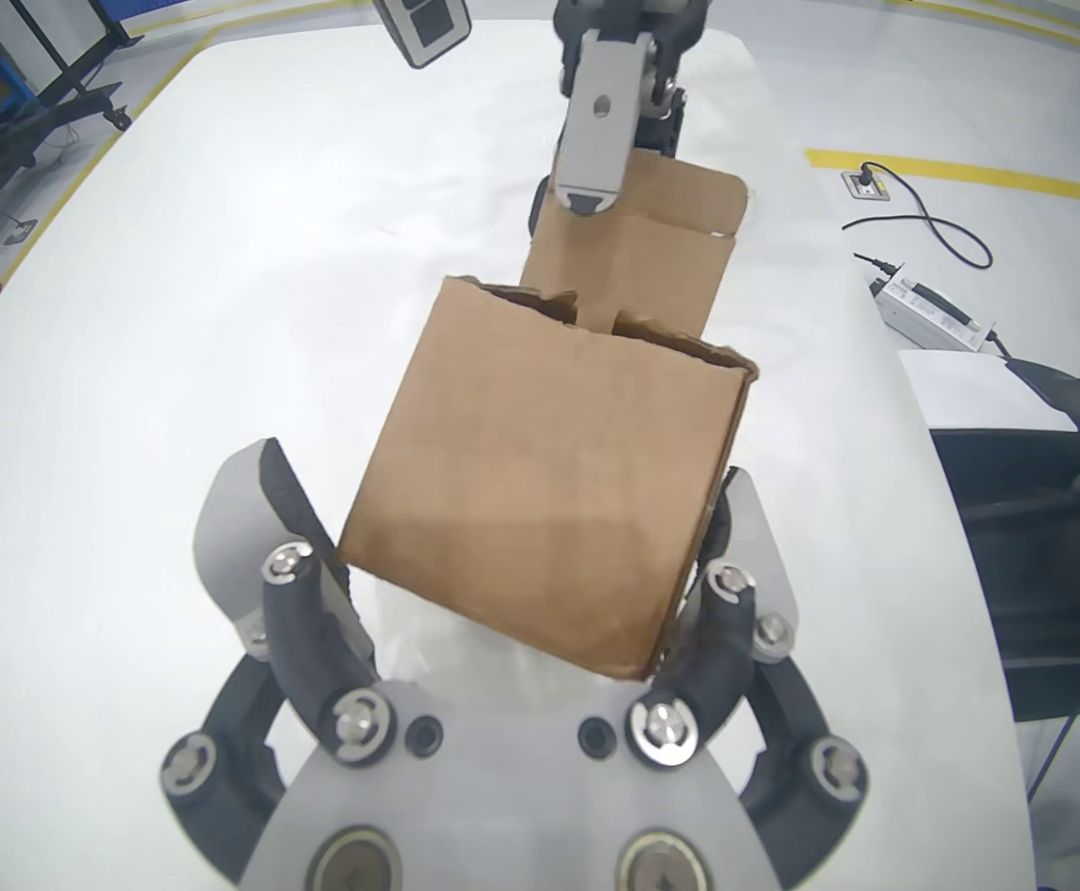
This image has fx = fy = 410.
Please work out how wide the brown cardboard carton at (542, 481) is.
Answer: ~8.5 cm
